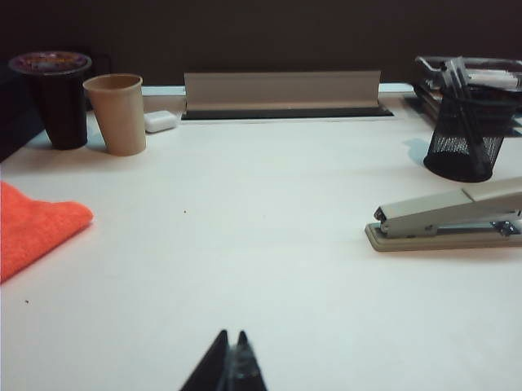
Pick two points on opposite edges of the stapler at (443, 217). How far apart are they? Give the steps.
True size ≈ 5.3 cm
Edge pixels: (443, 193), (445, 249)
Size in pixels = √((445 - 443)² + (249 - 193)²) = 56 px
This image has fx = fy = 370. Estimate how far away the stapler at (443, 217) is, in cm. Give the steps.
Depth = focal length · true size / size in pixels = 370 · 5.3 / 56 = 35.0 cm
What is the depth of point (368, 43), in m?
0.708
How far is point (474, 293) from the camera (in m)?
0.306
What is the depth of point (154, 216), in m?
0.393
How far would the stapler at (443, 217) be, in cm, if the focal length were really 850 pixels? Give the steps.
Depth = focal length · true size / size in pixels = 850 · 5.3 / 56 = 80.4 cm
